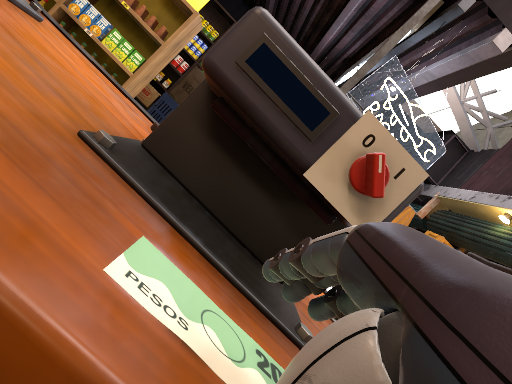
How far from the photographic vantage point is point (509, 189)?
16.861 feet

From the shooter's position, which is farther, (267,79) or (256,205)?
(256,205)

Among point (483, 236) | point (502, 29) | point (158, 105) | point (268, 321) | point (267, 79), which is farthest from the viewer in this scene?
point (483, 236)

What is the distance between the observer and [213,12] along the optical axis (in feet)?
18.585

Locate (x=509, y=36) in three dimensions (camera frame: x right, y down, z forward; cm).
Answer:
(185.7, -113.9, 276.9)

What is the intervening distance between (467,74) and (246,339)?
412.1 cm

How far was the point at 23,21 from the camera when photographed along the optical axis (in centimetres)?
46.5

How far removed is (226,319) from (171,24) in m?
3.157

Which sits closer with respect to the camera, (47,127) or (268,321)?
(47,127)

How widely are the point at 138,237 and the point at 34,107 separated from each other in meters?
0.114

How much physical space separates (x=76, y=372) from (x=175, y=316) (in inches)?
2.47

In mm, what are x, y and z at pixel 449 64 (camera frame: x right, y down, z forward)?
(1722, -1135, 3364)

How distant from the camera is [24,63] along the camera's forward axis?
30.7cm

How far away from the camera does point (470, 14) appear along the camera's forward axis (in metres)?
2.932

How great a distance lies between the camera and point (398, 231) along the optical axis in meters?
0.100

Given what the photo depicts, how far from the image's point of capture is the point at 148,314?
0.150m

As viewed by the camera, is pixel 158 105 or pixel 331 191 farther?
pixel 158 105

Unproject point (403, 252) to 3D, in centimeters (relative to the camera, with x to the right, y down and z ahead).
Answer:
(3.4, 1.4, 8.6)

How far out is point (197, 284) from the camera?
0.730 feet

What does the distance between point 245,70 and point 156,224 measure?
14.7cm

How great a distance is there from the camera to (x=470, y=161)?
657.5cm

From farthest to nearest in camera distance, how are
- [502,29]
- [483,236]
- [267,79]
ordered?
1. [483,236]
2. [502,29]
3. [267,79]

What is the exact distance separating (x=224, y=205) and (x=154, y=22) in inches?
110.61
